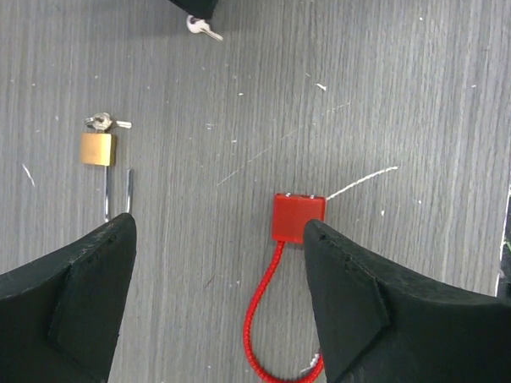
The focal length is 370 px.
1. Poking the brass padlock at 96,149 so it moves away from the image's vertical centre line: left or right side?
right
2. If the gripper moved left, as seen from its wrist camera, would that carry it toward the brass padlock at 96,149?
yes
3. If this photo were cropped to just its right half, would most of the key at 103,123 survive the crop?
no
